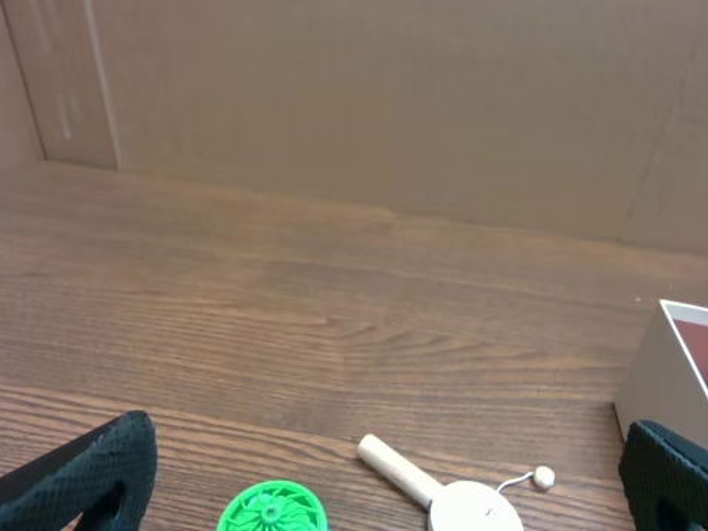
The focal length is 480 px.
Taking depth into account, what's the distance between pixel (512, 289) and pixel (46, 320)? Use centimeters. about 40.5 centimeters
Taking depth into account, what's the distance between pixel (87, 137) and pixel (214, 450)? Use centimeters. about 52.4 centimeters
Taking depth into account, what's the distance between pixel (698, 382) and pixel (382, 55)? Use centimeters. about 44.4 centimeters
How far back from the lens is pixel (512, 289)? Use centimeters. about 46.9 centimeters
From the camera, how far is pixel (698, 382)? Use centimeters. about 23.1 centimeters
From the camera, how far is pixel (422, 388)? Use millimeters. about 345 millimeters
